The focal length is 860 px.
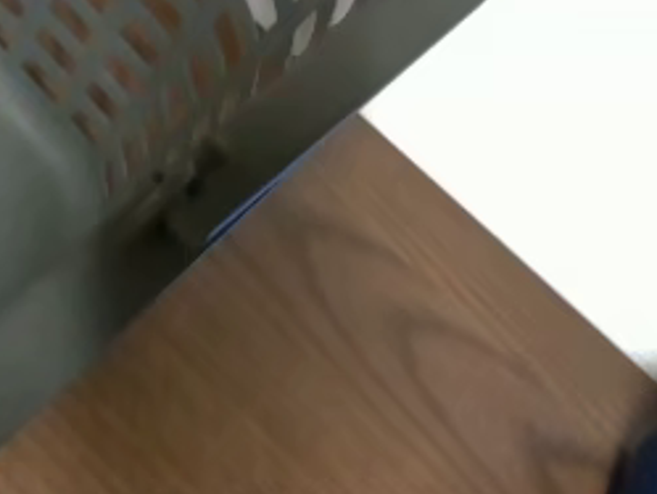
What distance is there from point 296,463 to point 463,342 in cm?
14.1

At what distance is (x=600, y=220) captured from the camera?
54.7cm

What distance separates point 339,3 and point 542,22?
0.23 metres

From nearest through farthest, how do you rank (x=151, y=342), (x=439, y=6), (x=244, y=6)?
(x=439, y=6), (x=244, y=6), (x=151, y=342)

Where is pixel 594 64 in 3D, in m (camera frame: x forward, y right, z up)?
(0.479, 0.133, 0.093)

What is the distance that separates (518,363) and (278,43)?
1.068ft

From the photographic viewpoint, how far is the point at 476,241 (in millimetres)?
583

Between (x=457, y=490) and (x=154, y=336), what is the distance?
7.70 inches

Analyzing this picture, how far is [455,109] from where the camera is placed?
0.54m

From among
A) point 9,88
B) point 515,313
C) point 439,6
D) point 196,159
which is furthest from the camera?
point 515,313

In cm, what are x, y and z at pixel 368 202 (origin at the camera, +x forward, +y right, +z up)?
(55.1, 2.2, 2.8)

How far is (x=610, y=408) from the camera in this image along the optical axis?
0.58 meters

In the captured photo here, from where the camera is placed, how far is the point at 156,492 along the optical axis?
41.6 cm

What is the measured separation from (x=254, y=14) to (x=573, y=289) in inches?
14.03

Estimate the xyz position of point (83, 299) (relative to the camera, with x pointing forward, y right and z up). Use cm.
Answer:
(14.2, -4.2, -0.9)

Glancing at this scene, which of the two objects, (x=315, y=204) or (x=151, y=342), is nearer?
(x=151, y=342)

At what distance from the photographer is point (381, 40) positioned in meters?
0.19

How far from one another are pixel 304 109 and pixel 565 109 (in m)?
0.36

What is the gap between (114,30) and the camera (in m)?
0.35

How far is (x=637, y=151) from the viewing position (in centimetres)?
50.3

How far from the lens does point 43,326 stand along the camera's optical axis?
5.43 inches

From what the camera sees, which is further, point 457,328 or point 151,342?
point 457,328

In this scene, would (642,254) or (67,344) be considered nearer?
(67,344)
